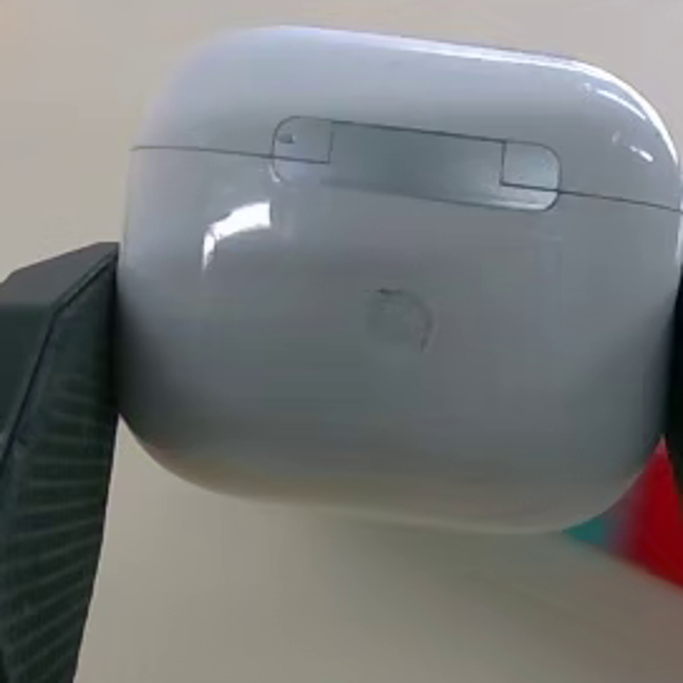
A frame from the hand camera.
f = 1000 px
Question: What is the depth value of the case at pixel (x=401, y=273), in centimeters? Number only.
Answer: 8.9

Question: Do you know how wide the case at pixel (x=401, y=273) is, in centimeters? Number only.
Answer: 5.1

